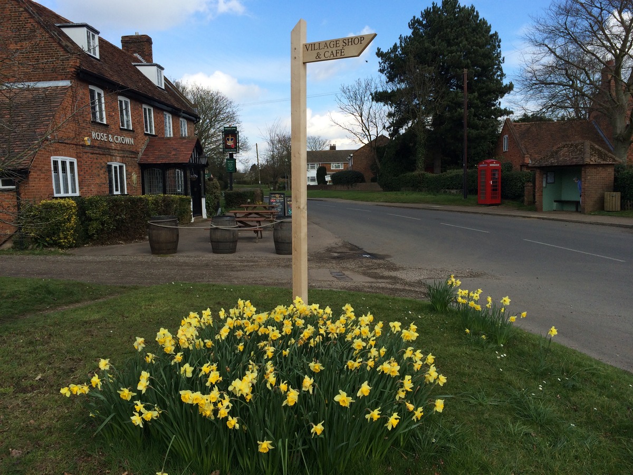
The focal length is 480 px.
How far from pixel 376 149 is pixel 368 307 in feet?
166

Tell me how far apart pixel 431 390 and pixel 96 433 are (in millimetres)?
2299

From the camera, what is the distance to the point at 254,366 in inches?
124

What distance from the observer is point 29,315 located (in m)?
6.49

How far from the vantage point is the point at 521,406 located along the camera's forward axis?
379 centimetres

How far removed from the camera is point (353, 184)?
6512 centimetres

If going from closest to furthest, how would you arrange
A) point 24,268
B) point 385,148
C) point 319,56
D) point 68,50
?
1. point 319,56
2. point 24,268
3. point 68,50
4. point 385,148

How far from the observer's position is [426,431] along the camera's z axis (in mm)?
3252

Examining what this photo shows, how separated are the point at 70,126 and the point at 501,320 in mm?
16322

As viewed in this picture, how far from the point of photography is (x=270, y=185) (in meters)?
74.8

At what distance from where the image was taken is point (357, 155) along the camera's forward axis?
67.9 metres

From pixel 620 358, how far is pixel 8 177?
741 cm

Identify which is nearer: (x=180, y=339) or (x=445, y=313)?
(x=180, y=339)

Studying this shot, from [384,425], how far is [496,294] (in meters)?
6.17

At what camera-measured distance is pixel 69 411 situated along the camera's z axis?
3656mm

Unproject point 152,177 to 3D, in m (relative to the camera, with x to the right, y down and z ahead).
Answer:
(-7.76, -2.86, 22.95)

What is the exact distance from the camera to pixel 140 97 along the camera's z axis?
22000mm

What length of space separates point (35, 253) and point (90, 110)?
5332mm

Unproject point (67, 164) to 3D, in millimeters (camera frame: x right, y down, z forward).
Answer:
(-8476, -2490, 16516)

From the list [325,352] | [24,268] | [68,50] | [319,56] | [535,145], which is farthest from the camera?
[535,145]

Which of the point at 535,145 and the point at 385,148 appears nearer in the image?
the point at 535,145

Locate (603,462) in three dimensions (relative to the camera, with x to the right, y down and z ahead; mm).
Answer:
(1819, 1427, 3074)

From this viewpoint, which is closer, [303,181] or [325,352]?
[325,352]
